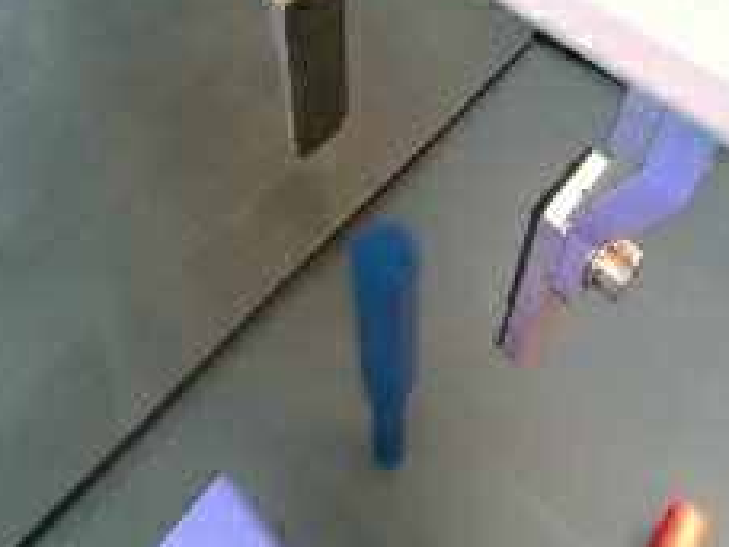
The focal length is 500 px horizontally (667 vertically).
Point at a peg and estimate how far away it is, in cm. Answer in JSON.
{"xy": [388, 340], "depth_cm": 17.0}
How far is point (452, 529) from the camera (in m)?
0.218
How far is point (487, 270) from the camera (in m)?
0.289
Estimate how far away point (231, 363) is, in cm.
26.4
